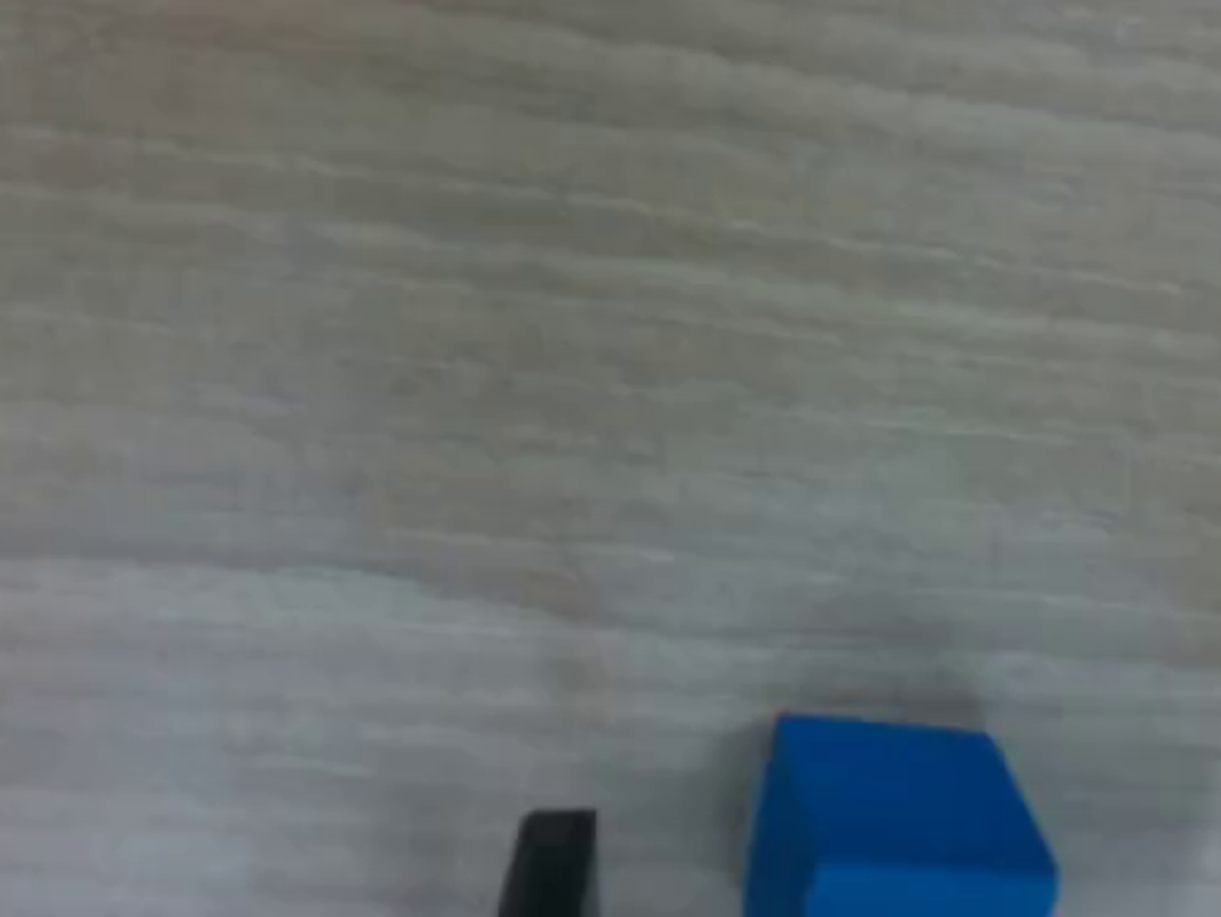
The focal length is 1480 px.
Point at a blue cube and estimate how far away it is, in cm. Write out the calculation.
Pixel: (884, 820)
Endpoints: (757, 816), (1030, 816)
Span in the image = 1030 - 757 = 273 px
True span ≈ 3.0 cm
Depth = focal length · true span / span in the image = 1480 · 3.0 / 273 = 16.3 cm
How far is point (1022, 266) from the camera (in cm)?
15.2
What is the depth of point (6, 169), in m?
0.141
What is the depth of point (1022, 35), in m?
0.144
